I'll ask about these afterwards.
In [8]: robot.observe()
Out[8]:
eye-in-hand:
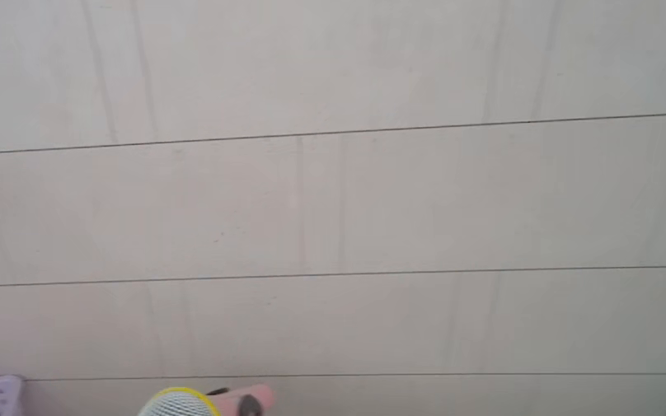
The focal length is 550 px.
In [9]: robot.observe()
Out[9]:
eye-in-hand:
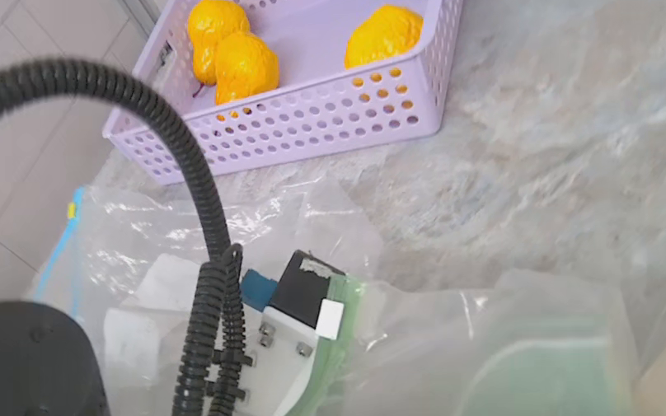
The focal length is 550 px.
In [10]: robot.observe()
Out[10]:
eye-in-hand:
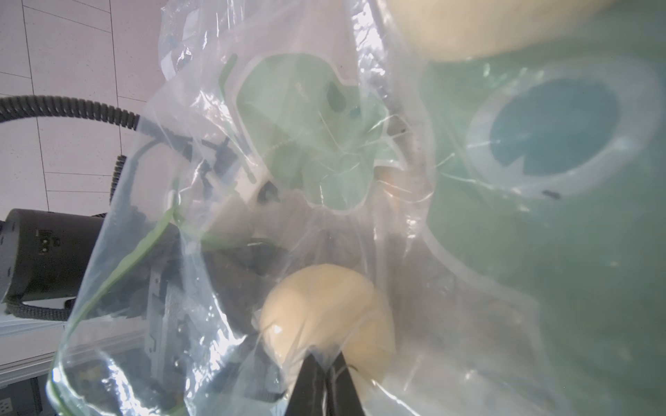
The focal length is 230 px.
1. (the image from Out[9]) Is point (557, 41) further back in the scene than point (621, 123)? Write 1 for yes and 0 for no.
1
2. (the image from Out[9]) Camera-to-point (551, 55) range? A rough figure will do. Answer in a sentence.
From the lens, point (551, 55) is about 494 mm away.
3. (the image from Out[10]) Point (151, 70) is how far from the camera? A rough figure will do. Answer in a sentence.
Point (151, 70) sits 592 mm from the camera.
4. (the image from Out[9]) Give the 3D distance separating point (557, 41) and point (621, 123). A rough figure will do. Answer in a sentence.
The estimated distance from point (621, 123) to point (557, 41) is 104 mm.
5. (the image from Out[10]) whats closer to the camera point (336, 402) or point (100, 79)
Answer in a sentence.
Of point (336, 402) and point (100, 79), nearest the camera position is point (336, 402).
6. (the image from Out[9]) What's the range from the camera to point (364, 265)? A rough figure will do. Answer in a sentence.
The scene depth at point (364, 265) is 433 mm.
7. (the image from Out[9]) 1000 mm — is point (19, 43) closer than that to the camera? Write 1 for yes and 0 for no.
1
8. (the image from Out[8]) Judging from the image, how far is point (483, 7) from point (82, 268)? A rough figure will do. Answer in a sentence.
In the real scene, point (483, 7) and point (82, 268) are separated by 403 mm, point to point.
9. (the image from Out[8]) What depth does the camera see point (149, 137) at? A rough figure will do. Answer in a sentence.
The z-distance from the camera to point (149, 137) is 469 mm.
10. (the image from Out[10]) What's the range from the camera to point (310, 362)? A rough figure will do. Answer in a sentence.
Point (310, 362) appears at a camera distance of 78 mm.
